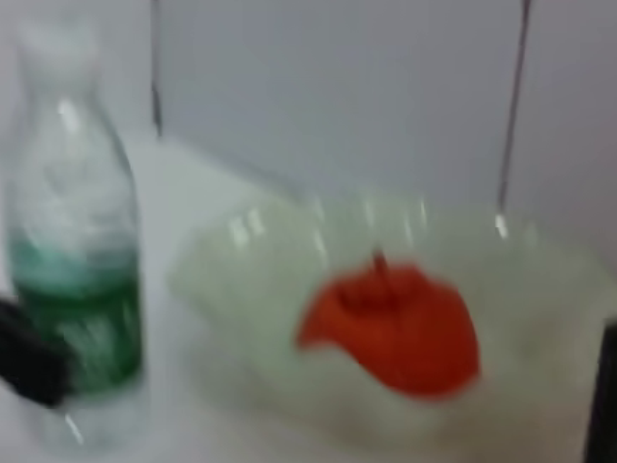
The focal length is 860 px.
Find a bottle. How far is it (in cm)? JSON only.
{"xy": [71, 218], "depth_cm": 35.0}
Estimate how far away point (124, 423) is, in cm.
39.0
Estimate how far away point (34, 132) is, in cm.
34.9
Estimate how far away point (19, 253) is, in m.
0.357
